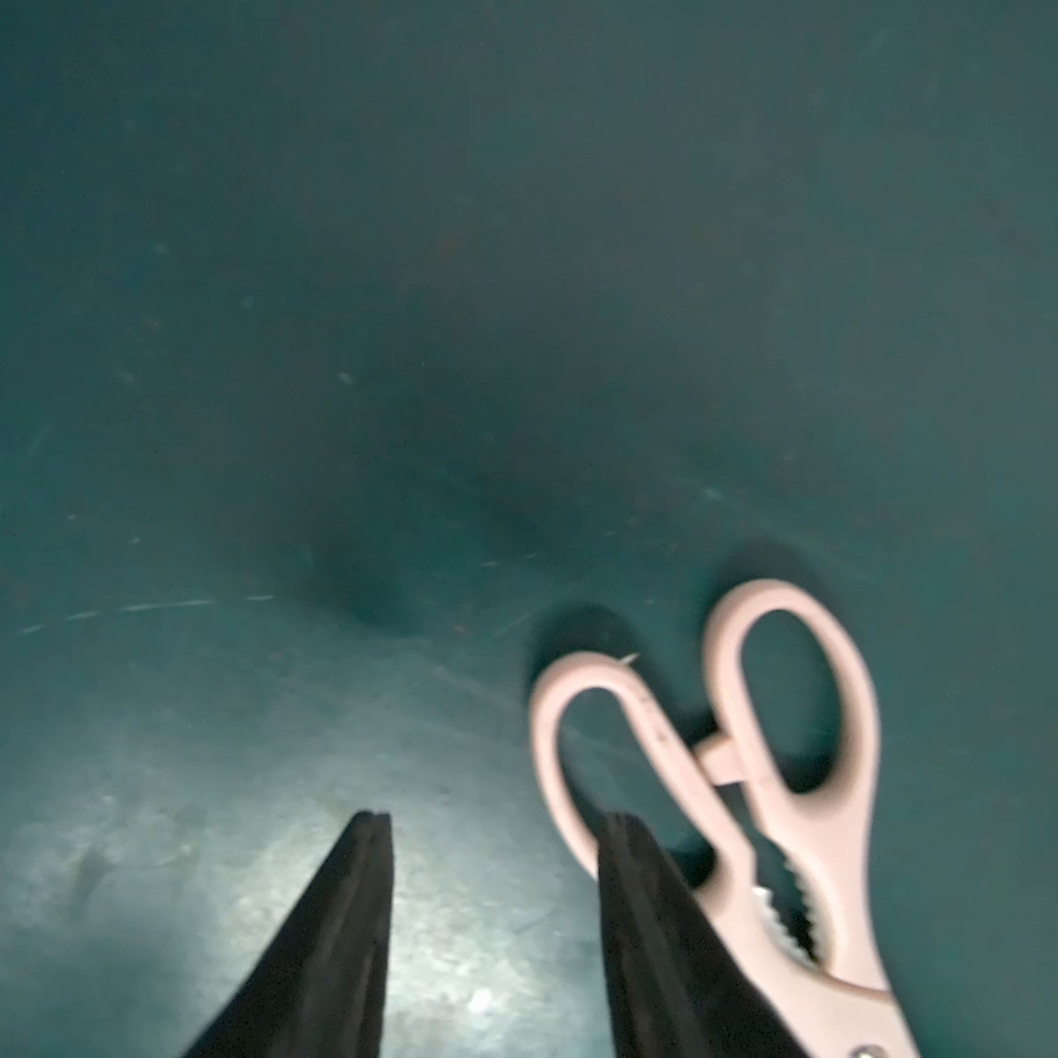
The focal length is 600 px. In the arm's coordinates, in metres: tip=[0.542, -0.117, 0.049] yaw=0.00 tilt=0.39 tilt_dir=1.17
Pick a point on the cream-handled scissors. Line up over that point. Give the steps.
Cream-handled scissors: at (829, 992)
Where the gripper would land: (476, 749)
Gap right in the image: about 0.083 m
Gap up in the image: about -0.061 m
Image right, in the arm's axes = (cos(yaw), sin(yaw)) = (cos(0.00), sin(0.00)) = (1.000, 0.000)
Image up, in the arm's axes = (-sin(yaw), cos(yaw)) = (0.000, 1.000)
Move = gap right * image right + gap up * image up = 0.083 * (1.000, 0.000) + (-0.061) * (0.000, 1.000) = (0.083, -0.061) m
New position = tip + move = (0.542, -0.117) + (0.083, -0.061) = (0.625, -0.178) m
Distance to move = sqrt(0.083^2 + (-0.061)^2) = 0.103 m
Already lined up (within 0.02 m)? 0.103 >= 0.02, so no
